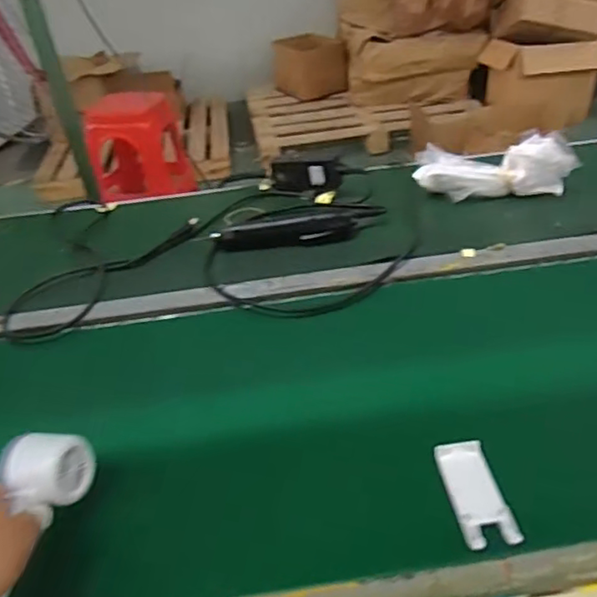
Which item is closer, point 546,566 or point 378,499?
point 546,566

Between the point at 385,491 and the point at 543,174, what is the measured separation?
52.3cm

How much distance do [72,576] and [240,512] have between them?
20.2 cm

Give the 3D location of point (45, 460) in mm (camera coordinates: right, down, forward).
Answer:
(-202, 131, 479)

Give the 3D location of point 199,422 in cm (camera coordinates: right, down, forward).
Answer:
(-11.1, 14.0, 67.0)

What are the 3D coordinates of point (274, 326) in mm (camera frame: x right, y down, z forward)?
(-28, 34, 721)

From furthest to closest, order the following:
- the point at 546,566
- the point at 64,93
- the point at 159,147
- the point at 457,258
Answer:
the point at 159,147, the point at 64,93, the point at 457,258, the point at 546,566

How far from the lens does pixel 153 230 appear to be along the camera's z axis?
989 mm

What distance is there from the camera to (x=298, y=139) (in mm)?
2876

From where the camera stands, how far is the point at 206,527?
67.1cm

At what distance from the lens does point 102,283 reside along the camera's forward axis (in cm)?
83.9

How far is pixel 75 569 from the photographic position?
1.851ft

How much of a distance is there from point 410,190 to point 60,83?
2.759 ft

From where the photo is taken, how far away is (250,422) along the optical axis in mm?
710

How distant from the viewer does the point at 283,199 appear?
1.020 meters

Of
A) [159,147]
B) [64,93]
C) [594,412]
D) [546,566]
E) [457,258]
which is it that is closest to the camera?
[546,566]

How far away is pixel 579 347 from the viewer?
750mm

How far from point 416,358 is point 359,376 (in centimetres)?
8.0

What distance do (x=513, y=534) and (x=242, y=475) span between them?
33.5 centimetres

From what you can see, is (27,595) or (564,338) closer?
(27,595)

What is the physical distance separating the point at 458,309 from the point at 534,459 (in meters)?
0.210

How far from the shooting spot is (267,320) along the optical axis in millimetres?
718
